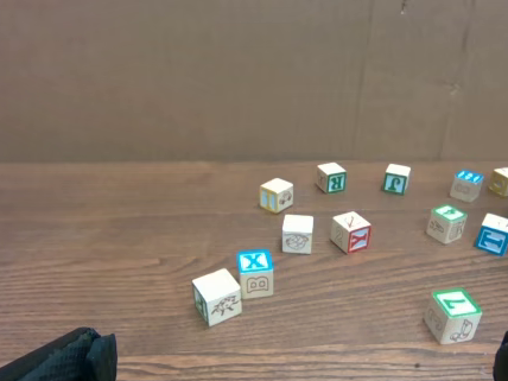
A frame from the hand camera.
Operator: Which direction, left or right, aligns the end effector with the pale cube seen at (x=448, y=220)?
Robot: That's right.
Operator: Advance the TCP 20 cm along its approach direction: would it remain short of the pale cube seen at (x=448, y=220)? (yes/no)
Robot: yes
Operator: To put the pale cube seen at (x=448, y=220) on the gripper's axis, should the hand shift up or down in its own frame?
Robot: Shift down.
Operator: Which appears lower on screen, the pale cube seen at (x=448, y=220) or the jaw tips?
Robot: In the photo, the jaw tips appear lower than the pale cube seen at (x=448, y=220).
